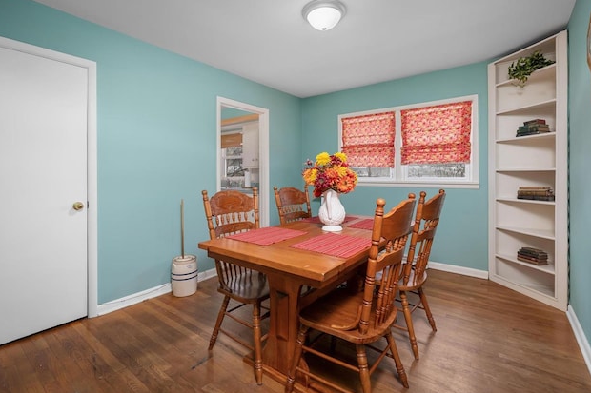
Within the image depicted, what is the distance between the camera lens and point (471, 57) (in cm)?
310

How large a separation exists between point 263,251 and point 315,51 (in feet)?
7.65

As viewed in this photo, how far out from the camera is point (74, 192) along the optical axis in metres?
2.27

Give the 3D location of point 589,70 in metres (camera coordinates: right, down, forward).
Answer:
(1.87, -0.80, 1.83)

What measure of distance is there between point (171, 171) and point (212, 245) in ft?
5.29

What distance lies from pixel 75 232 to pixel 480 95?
164 inches

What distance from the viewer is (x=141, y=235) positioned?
271 cm

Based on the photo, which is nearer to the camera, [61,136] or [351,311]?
[351,311]

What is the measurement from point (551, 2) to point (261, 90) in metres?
3.00

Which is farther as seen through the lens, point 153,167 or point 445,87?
point 445,87

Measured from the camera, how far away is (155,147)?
2805mm

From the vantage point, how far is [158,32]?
8.35ft

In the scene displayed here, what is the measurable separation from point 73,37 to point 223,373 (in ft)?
8.89

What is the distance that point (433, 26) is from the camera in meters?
2.47

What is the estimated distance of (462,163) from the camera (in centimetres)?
346

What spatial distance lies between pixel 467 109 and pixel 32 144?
411 centimetres

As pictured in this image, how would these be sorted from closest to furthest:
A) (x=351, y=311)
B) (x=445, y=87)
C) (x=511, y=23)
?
(x=351, y=311)
(x=511, y=23)
(x=445, y=87)

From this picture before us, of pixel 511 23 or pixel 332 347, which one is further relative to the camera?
pixel 511 23

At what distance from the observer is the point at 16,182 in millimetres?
1997

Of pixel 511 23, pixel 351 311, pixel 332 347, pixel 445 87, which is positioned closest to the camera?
pixel 351 311

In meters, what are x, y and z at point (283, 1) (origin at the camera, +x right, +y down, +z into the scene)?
(-0.09, -1.43, 2.11)

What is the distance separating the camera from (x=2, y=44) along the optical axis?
1924mm

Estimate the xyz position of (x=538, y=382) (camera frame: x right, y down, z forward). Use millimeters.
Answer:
(1333, 1021, 1594)
